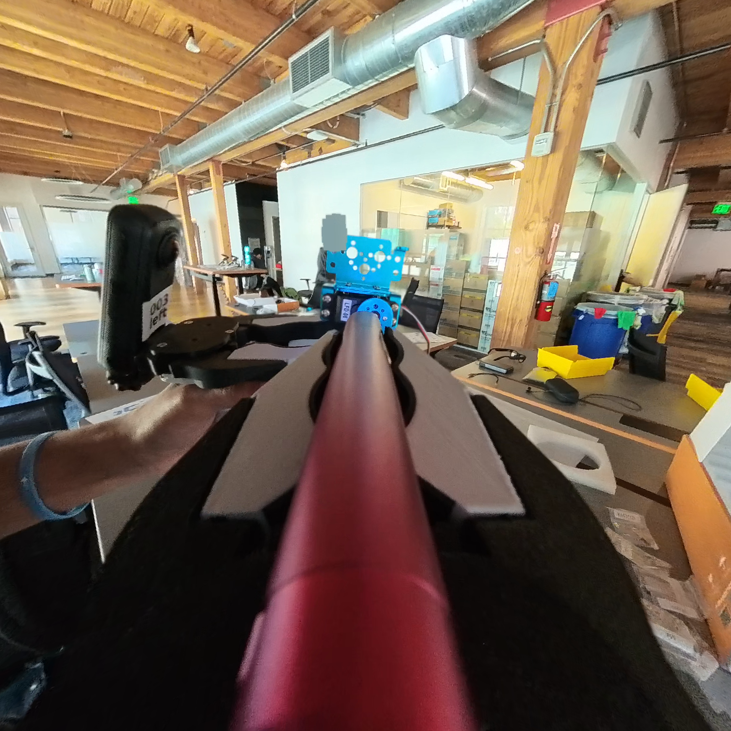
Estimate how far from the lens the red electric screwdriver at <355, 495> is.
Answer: About 5 centimetres
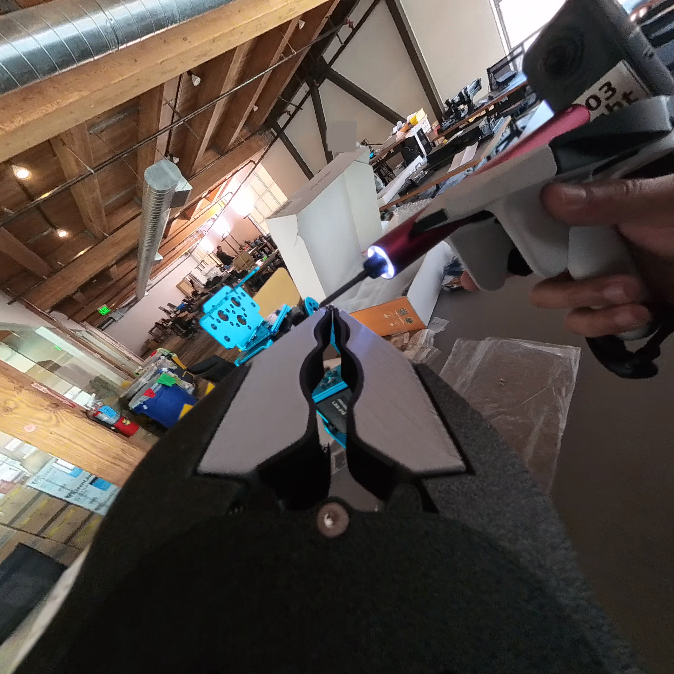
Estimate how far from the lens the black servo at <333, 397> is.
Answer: About 22 centimetres
